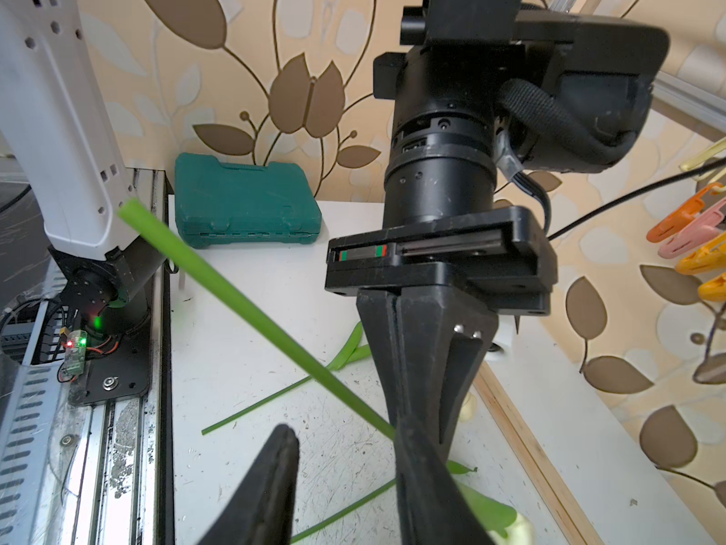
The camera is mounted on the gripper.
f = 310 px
- depth excess of the point at (614, 476) over the point at (535, 289): 35.9 cm
- the point at (507, 283) compared to the point at (623, 490), nearer: the point at (507, 283)
- the point at (507, 283) → the point at (614, 476) length: 56.4 cm
- measured depth of the point at (213, 186): 52.7 cm
- range to the point at (642, 307): 55.3 cm
- Euclidean distance the point at (213, 186) to the point at (642, 307): 76.8 cm
- depth of the point at (691, 478): 51.5 cm
